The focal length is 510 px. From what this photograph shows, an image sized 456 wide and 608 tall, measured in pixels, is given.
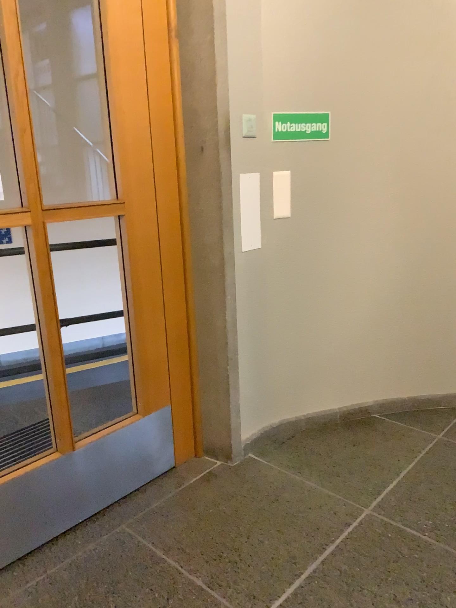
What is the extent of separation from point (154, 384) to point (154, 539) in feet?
2.00

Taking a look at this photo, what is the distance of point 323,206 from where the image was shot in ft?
7.85

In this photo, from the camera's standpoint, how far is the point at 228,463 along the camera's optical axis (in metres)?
2.34

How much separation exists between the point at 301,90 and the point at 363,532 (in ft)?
6.00

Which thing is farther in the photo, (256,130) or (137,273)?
(256,130)

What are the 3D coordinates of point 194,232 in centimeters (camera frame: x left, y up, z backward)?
(13, 27, -211)

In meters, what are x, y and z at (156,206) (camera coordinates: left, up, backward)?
(0.29, 0.37, -2.05)

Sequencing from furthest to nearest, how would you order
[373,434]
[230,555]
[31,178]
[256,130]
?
1. [373,434]
2. [256,130]
3. [230,555]
4. [31,178]

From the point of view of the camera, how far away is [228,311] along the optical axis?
7.12ft

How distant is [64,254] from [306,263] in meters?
1.40

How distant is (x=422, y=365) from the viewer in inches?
108

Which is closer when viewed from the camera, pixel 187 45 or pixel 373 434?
pixel 187 45

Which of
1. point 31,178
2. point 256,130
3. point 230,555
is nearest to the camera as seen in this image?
point 31,178

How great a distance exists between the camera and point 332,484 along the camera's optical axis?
7.10 feet

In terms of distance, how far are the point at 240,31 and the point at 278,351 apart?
4.67ft

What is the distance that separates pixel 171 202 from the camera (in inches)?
82.2

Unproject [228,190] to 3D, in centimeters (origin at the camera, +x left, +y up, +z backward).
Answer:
(0, 44, -209)

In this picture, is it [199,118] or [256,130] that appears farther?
[256,130]

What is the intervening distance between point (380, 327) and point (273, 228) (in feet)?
2.73

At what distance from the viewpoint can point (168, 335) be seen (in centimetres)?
219

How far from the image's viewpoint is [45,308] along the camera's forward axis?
1753mm

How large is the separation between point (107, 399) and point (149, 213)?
142 cm

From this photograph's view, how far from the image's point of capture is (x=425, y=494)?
2074 millimetres
